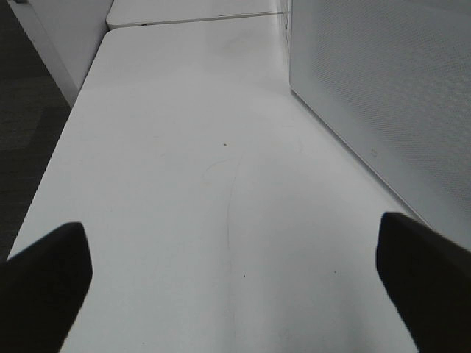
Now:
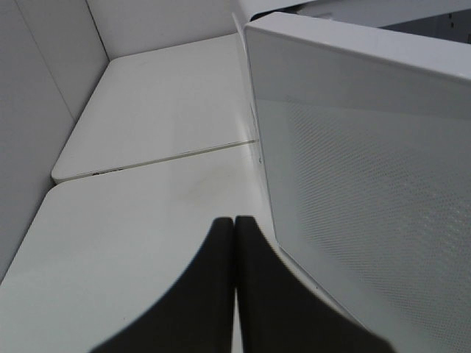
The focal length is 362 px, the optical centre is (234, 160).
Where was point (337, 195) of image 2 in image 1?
[339, 37]
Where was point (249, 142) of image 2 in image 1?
[278, 13]
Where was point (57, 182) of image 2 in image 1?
[111, 27]
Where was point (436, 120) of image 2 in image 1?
out of view
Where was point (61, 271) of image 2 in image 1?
[123, 91]
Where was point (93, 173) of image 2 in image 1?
[142, 24]
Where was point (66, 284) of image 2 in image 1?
[128, 100]
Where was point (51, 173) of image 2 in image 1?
[106, 19]
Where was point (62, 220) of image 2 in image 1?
[119, 57]
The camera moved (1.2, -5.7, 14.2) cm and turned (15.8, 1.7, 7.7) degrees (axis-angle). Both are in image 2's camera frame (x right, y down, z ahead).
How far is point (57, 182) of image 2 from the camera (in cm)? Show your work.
Match in image 1: (111, 27)
Lens distortion: small
Without the rotation = (111, 27) rotated by (-15.8, -1.7, -7.7) degrees = (96, 148)
Shift in x = 96 - 57 = 39 px
Pixels from centre = 96 - 234 = -138 px
Depth = (focal length · move right - pixels from centre · move ahead) / shift = (362 · 1.2 - (-138) · 14.2) / 39 = (434.4 - (-1959.6)) / 39 = 2394 / 39 = 61.4 cm
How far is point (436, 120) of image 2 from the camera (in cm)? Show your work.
Match in image 1: out of view, so can't triangulate
Depth by eye ≈ 16.8 cm
